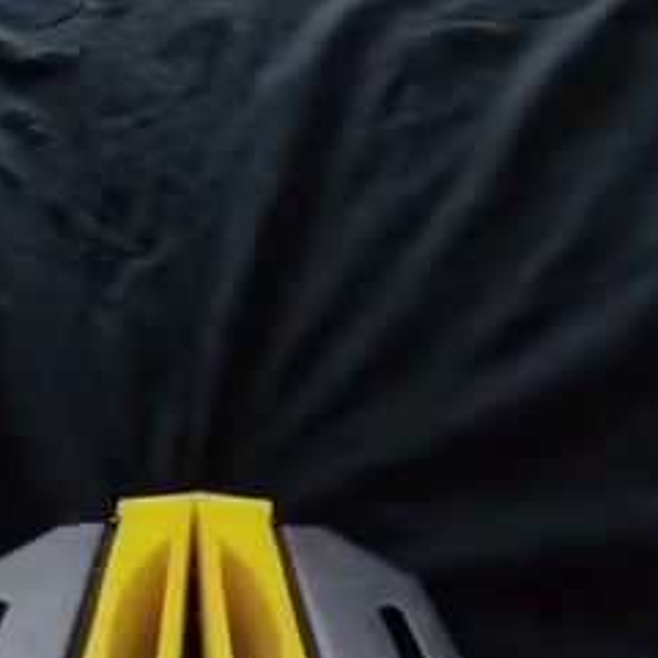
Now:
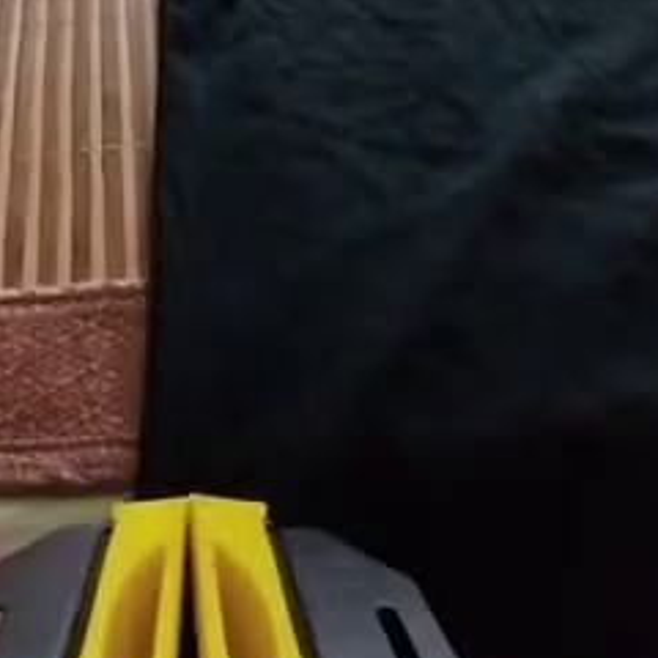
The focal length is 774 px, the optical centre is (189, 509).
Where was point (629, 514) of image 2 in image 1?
out of view
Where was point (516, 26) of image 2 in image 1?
[201, 364]
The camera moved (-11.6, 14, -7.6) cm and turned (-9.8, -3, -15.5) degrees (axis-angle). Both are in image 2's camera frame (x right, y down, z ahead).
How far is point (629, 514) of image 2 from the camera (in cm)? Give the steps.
In image 1: out of view, so can't triangulate
Depth by eye ~ 25.2 cm
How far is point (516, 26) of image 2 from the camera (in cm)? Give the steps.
In image 1: (201, 364)
Lens distortion: too large to triangulate
Depth by eye ~ 29.1 cm
